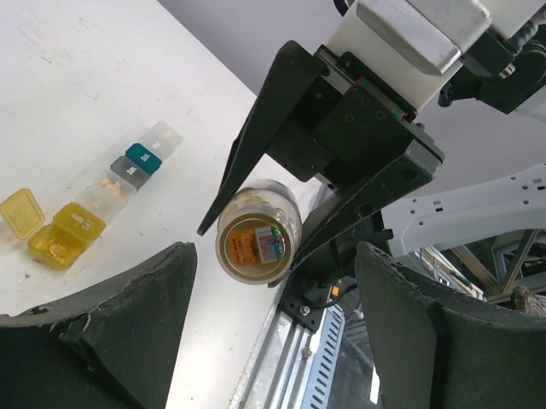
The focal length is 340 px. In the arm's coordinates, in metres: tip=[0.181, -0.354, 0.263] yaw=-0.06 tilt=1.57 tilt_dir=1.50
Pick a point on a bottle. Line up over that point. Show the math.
Bottle: at (258, 238)
Spot straight below the gripper: (238, 273)
Error right in the picture: about 0.001 m
Error up in the picture: about 0.013 m
Picture right, in the arm's axes = (cos(yaw), sin(yaw)) = (cos(-0.06), sin(-0.06)) = (0.998, -0.060)
Picture up, in the arm's axes = (-sin(yaw), cos(yaw)) = (0.060, 0.998)
Move = error right * picture right + error up * picture up = 0.001 * (0.998, -0.060) + 0.013 * (0.060, 0.998) = (0.002, 0.013) m
Target = tip + move = (0.181, -0.354) + (0.002, 0.013) = (0.183, -0.341) m
Length of the move = sqrt(0.002^2 + 0.013^2) = 0.013 m
Lined up already (within 0.02 m)? 0.013 < 0.02, so yes
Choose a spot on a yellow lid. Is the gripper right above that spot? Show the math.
Yellow lid: at (21, 212)
Spot straight below the gripper: (238, 273)
Error right in the picture: about -0.118 m
Error up in the picture: about 0.090 m
Picture right, in the arm's axes = (cos(yaw), sin(yaw)) = (cos(-0.06), sin(-0.06)) = (0.998, -0.060)
Picture up, in the arm's axes = (-sin(yaw), cos(yaw)) = (0.060, 0.998)
Move = error right * picture right + error up * picture up = -0.118 * (0.998, -0.060) + 0.090 * (0.060, 0.998) = (-0.112, 0.097) m
Target = tip + move = (0.181, -0.354) + (-0.112, 0.097) = (0.069, -0.257) m
Length of the move = sqrt((-0.112)^2 + 0.097^2) = 0.148 m
Lined up (within 0.02 m)? 0.148 >= 0.02, so no
